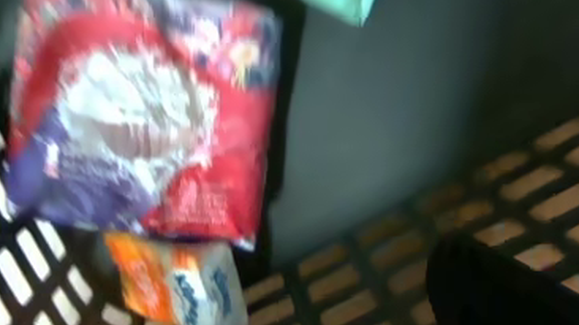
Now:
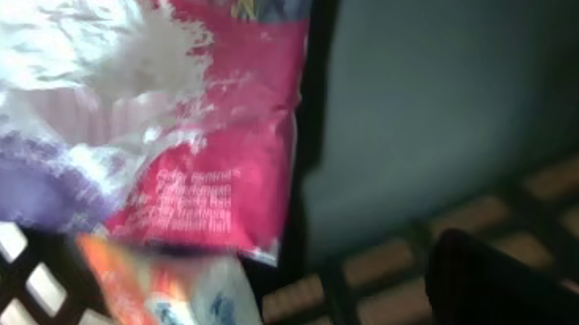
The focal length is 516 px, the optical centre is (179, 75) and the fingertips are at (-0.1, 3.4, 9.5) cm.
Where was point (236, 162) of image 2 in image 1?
[230, 177]
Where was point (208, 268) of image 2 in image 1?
[211, 248]
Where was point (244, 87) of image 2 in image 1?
[236, 129]
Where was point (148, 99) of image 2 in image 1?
[179, 133]
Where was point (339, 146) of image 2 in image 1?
[293, 180]
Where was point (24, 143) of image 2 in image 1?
[93, 161]
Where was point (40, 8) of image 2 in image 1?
[117, 73]
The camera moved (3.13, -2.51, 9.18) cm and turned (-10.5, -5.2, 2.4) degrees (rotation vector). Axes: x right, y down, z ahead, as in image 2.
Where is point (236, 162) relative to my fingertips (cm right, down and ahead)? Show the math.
In image 1: (230, 177)
Lens distortion: small
Without the rotation = (230, 177) rotated by (10.5, 5.2, -2.4) degrees = (279, 79)
Parallax in y = 79 - 162 = -83 px
Pixels from centre = 79 - 75 = 4 px
Depth = (focal length × move down - pixels from centre × move ahead) / parallax = (516 × (-2.51) - 4 × 9.18) / (-83) = (-1295.16 - 36.72) / (-83) = -1331.88 / (-83) = 16.0 cm
Right of the camera = (x - centre x) × depth / focal length = (236 - 179) × 16.0 / 516 = 1.8 cm
Down from the camera = (y - centre y) × depth / focal length = (162 - 75) × 16.0 / 516 = 2.7 cm
From the fingertips = (right, down, depth) - fingertips = (1.8, 2.7, 16.0) - (-0.1, 3.4, 9.5) = (1.9, -0.7, 6.5) cm
Between the fingers? no
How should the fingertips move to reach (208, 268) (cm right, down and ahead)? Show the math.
In image 1: (211, 248)
Lens distortion: small
Without the rotation = (211, 248) rotated by (10.5, 5.2, -2.4) degrees = (261, 147)
Parallax in y = 147 - 268 = -121 px
Pixels from centre = 147 - 75 = 72 px
Depth = (focal length × move down - pixels from centre × move ahead) / parallax = (516 × (-2.51) - 72 × 9.18) / (-121) = (-1295.16 - 660.96) / (-121) = -1956.12 / (-121) = 16.2 cm
Right of the camera = (x - centre x) × depth / focal length = (208 - 179) × 16.2 / 516 = 0.9 cm
Down from the camera = (y - centre y) × depth / focal length = (268 - 75) × 16.2 / 516 = 6.1 cm
From the fingertips = (right, down, depth) - fingertips = (0.9, 6.1, 16.2) - (-0.1, 3.4, 9.5) = (1.0, 2.7, 6.7) cm
Between the fingers? no
